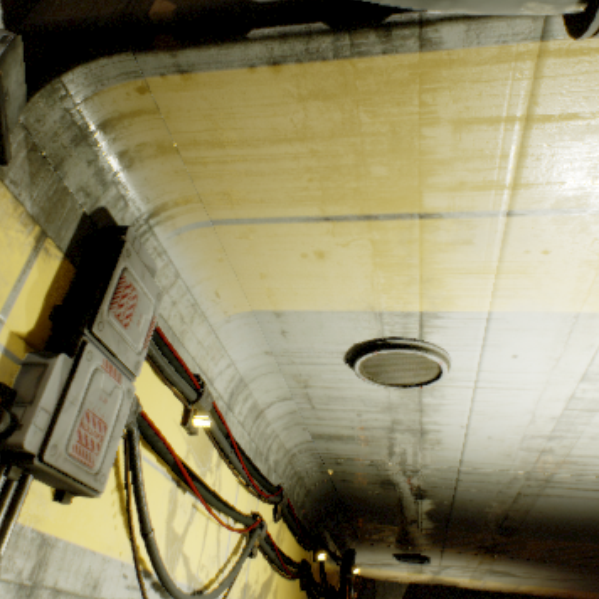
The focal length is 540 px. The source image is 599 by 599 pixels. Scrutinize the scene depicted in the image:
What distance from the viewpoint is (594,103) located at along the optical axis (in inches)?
90.8

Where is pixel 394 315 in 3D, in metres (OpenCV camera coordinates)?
(0.70, 0.10, 4.01)

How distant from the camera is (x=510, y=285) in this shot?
3523mm

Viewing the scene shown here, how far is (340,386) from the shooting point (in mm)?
5217

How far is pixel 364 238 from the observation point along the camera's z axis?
328 cm

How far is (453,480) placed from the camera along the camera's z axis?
742 centimetres

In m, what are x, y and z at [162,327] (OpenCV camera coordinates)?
(-0.91, 0.17, 3.59)

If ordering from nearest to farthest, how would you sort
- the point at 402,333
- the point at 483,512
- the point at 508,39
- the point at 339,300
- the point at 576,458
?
the point at 508,39
the point at 339,300
the point at 402,333
the point at 576,458
the point at 483,512

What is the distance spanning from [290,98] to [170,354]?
1859 mm

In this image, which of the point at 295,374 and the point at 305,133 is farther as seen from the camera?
the point at 295,374

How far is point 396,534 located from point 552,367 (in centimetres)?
769

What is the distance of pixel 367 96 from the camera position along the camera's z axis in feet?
7.89

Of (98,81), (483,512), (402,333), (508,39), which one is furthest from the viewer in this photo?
(483,512)

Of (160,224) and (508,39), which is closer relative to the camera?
(508,39)

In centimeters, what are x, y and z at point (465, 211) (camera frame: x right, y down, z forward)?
(93, -50, 298)

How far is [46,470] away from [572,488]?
6.87m

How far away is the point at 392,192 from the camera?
292cm

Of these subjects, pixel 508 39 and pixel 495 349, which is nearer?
pixel 508 39

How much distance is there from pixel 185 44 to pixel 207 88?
0.76 ft

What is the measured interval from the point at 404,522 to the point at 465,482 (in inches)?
118

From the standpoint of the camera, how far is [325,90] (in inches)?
94.4

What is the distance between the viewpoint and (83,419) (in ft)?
7.97

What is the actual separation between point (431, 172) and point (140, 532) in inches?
102
